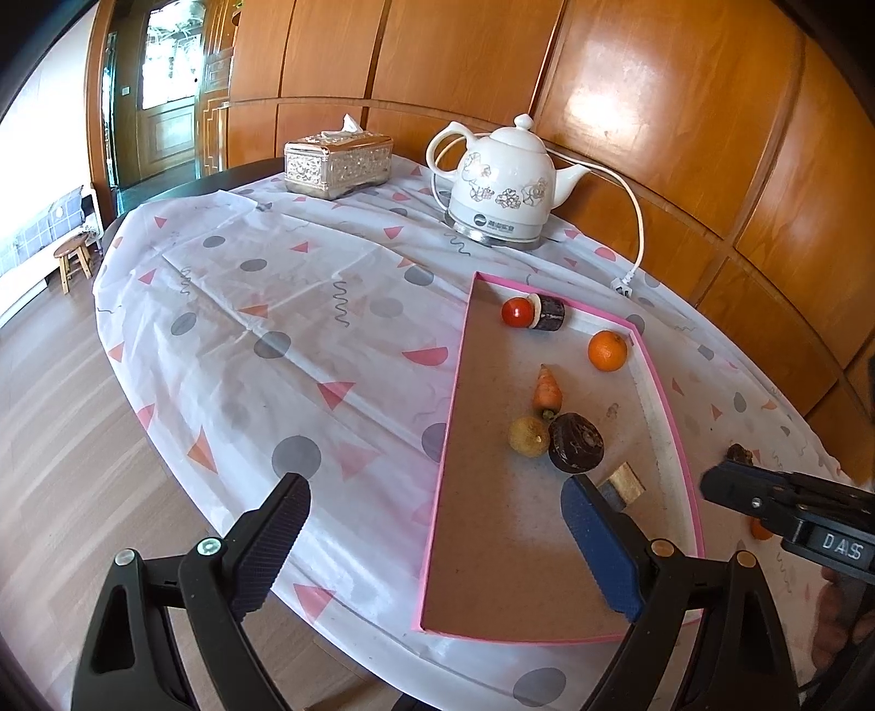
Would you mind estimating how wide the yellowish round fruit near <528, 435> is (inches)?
Somewhere near 1.0 in.
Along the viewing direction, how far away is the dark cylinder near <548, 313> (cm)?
I'd say 29.5 cm.
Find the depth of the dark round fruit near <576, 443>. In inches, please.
It's about 8.1 in away.
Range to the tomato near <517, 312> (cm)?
Approximately 29.9 cm.
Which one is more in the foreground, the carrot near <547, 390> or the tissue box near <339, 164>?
The carrot sits closer.
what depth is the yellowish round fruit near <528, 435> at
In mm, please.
Its depth is about 205 mm.
